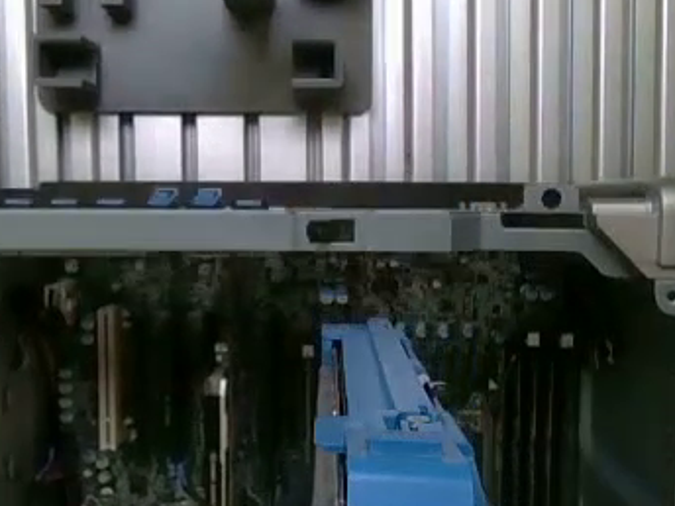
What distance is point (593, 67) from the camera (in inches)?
19.69

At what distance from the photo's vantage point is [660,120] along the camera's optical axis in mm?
504

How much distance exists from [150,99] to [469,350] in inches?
9.96

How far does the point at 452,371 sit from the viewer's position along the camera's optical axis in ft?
1.600

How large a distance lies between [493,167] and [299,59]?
14.1cm

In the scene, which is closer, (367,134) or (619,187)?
(619,187)

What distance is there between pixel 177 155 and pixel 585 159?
260 millimetres

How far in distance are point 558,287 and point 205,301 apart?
220 millimetres

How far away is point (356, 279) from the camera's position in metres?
0.480

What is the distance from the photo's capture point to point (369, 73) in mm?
490

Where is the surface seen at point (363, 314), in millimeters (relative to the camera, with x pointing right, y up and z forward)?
(16, -38, 483)

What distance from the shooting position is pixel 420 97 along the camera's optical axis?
49.5 centimetres

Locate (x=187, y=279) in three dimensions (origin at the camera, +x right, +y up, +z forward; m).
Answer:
(-0.093, -0.016, 0.477)

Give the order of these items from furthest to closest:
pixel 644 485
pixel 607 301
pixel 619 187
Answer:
1. pixel 607 301
2. pixel 644 485
3. pixel 619 187

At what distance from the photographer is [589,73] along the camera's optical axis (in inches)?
19.69

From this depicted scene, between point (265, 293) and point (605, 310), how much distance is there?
20.2cm

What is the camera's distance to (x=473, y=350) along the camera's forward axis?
1.600ft

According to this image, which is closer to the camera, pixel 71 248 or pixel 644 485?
pixel 71 248

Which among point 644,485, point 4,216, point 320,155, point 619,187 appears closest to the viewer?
point 4,216

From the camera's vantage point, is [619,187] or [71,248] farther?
[619,187]

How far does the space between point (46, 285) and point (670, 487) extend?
35.4cm

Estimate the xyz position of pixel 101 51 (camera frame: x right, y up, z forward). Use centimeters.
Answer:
(-14.6, 12.4, 47.5)

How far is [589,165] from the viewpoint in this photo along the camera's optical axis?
1.649 ft
